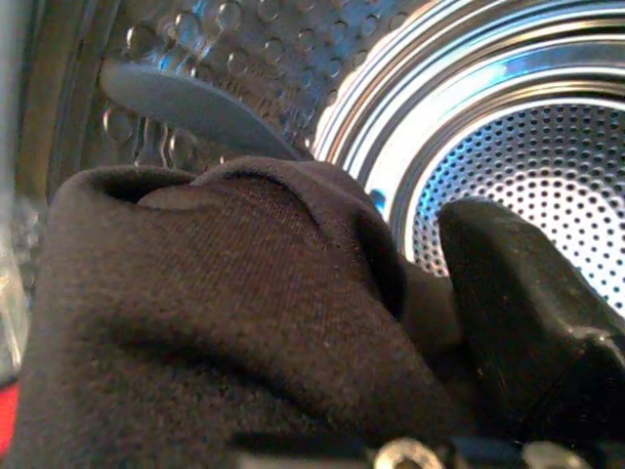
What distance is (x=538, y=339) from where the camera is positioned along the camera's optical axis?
5.8 centimetres

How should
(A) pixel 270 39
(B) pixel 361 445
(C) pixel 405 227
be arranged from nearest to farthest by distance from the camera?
1. (B) pixel 361 445
2. (A) pixel 270 39
3. (C) pixel 405 227

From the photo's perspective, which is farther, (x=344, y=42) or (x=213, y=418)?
(x=344, y=42)

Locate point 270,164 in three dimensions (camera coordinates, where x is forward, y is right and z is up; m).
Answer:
(0.076, -0.008, 0.013)

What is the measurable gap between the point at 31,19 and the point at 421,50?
1.293 feet

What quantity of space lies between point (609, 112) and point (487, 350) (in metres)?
0.472

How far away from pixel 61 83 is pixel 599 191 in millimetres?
513

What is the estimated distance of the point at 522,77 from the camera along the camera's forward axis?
0.452 m

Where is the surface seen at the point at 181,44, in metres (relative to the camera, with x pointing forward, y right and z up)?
(0.316, -0.107, 0.150)

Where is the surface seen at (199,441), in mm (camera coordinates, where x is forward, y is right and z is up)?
(56, -16, -30)

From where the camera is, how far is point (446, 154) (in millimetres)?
508

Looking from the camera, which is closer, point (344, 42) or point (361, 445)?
point (361, 445)

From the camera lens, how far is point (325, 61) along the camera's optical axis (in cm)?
46.2

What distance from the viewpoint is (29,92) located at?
22.4cm

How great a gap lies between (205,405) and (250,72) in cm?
39.8

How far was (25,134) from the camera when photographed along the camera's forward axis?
229 mm

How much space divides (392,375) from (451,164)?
0.491 metres

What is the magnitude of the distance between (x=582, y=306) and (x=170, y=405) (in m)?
0.062

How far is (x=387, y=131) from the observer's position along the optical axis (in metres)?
0.513

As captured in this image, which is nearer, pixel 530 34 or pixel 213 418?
pixel 213 418

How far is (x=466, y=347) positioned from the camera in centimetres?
8.1

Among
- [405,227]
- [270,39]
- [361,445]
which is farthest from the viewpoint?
[405,227]

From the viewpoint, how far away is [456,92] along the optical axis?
0.485m
